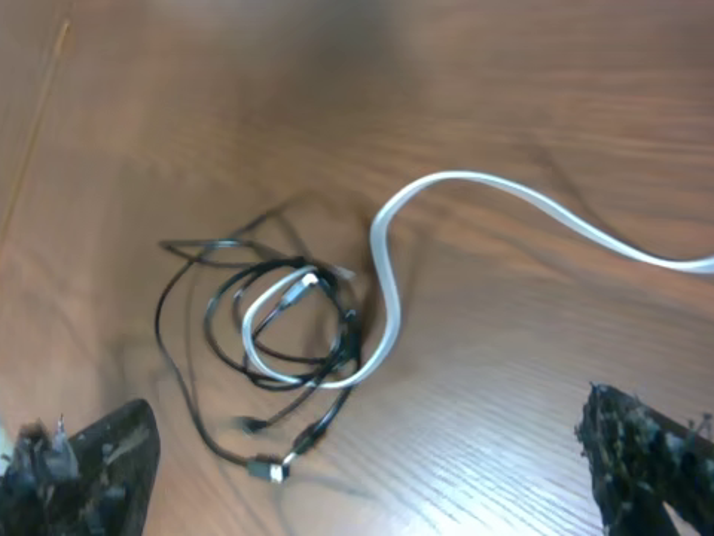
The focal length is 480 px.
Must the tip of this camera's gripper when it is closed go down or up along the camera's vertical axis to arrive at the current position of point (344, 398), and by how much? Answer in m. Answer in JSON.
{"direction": "down", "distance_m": 0.063}

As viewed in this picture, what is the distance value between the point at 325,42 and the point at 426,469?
0.367m

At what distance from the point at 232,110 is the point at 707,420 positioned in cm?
47.5

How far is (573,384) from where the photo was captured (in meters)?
0.269

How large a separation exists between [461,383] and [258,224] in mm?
245

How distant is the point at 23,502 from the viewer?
0.066 m

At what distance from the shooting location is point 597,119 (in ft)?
0.933

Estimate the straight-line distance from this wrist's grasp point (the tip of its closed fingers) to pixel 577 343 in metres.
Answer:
0.216

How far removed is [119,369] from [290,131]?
34.8 centimetres

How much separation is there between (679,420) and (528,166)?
164 mm

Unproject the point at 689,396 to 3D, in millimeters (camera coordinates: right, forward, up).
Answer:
(164, 237, -64)

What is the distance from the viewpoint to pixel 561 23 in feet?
1.006

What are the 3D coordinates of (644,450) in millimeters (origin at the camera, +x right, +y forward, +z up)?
(49, 82, -31)

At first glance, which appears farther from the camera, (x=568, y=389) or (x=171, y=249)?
(x=171, y=249)

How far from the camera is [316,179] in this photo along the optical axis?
41.7 cm

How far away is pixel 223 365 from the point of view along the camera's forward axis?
0.452m

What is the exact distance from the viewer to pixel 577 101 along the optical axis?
0.961ft

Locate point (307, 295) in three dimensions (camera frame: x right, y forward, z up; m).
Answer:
(-0.041, 0.401, -0.023)

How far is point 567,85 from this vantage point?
0.978 ft

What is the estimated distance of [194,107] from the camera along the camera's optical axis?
55.6 centimetres

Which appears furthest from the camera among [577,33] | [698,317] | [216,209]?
[216,209]

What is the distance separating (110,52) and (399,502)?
29.40 inches

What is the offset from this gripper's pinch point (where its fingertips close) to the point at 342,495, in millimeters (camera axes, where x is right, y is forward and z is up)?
(-10, 255, -130)

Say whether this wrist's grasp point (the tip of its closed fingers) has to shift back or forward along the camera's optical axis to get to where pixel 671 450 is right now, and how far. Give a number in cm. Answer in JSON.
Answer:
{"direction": "back", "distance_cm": 2.0}

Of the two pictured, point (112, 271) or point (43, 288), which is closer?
point (112, 271)

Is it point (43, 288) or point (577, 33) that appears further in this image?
point (43, 288)

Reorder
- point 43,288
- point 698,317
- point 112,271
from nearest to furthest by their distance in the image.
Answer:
point 698,317 < point 112,271 < point 43,288
